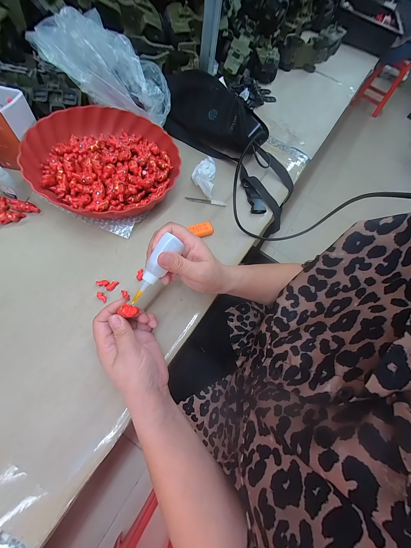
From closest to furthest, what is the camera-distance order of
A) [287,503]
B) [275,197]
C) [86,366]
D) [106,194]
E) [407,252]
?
[287,503] < [407,252] < [86,366] < [106,194] < [275,197]

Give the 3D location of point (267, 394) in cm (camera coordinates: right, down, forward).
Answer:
(6.5, 12.6, 21.5)

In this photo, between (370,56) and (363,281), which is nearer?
(363,281)

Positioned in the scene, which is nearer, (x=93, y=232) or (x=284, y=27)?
(x=93, y=232)

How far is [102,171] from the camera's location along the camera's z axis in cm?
32.6

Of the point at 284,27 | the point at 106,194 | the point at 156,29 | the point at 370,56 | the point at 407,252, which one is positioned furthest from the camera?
the point at 370,56

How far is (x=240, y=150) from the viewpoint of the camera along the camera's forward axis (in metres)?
0.467

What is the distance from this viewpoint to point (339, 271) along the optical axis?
0.756 feet

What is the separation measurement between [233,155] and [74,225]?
0.371 metres

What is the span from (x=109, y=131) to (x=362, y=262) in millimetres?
497

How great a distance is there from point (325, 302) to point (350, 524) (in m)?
0.171

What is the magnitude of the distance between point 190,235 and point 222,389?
0.290 meters

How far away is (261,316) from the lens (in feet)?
1.476

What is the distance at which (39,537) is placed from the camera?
0.201 metres

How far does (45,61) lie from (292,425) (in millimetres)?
637

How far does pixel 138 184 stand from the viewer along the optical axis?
1.119ft

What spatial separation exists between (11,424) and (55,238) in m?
0.247

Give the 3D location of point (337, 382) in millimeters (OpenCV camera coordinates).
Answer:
(112, 92, 174)

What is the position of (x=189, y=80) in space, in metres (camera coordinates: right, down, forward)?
(-0.033, -0.397, 0.421)

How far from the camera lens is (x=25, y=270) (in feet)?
0.991

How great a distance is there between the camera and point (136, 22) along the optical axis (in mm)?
526

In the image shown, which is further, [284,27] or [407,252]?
[284,27]

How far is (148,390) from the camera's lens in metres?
0.223
